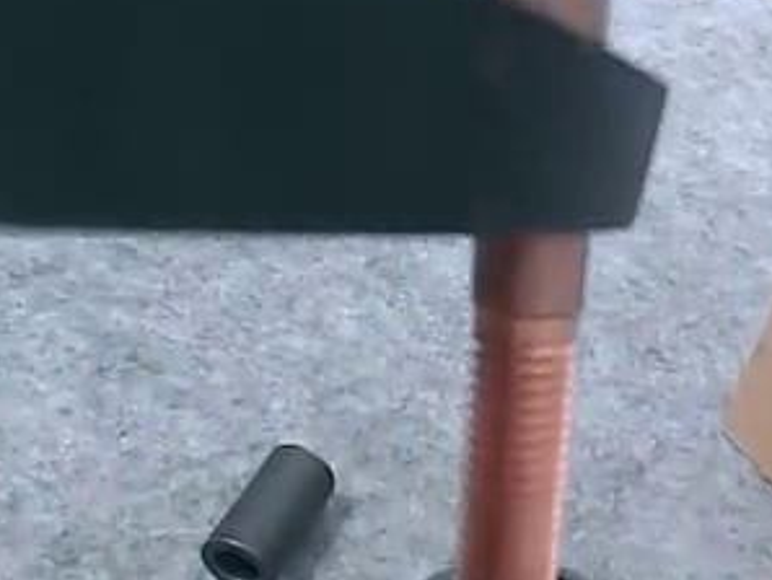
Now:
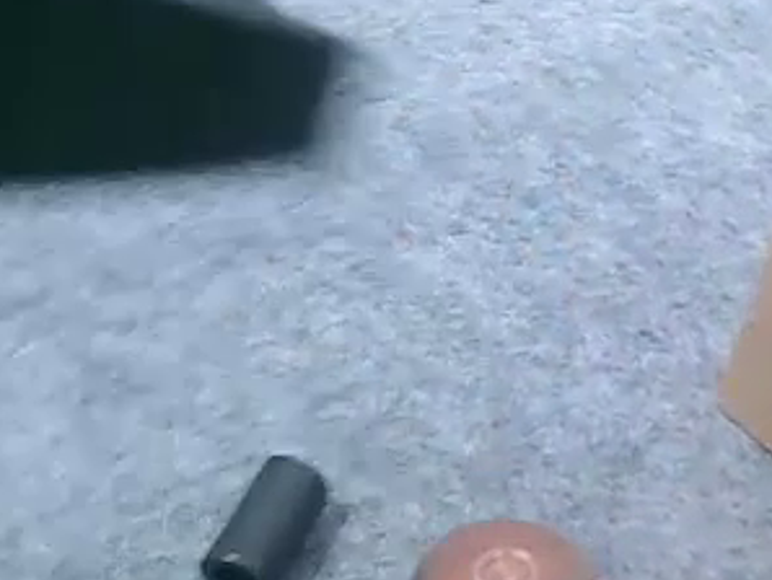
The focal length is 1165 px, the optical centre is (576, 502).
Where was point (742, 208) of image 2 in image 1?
[755, 233]
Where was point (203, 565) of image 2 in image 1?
[204, 547]
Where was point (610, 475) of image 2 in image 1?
[613, 489]
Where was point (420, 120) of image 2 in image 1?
hidden
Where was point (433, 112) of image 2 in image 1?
hidden
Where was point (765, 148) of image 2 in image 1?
out of view
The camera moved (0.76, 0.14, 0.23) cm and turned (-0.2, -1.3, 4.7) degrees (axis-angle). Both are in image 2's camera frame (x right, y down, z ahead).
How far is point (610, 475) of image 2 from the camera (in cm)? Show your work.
Same point in image 1: (613, 489)
Lens distortion: small
Corrected for the turn = (613, 489) rotated by (0.2, 1.3, -4.7) degrees = (638, 481)
Shift in x = 638 - 610 = 28 px
Pixels from centre = 638 - 576 = 62 px
Depth = (focal length * move right - pixels from centre * move ahead) / shift = (1165 * 0.76 - 62 * 0.23) / 28 = (885.4 - 14.26) / 28 = 871.14 / 28 = 31.1 cm
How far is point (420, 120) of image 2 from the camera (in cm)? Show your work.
Same point in image 1: hidden, so can't triangulate
Depth ≈ 40.6 cm
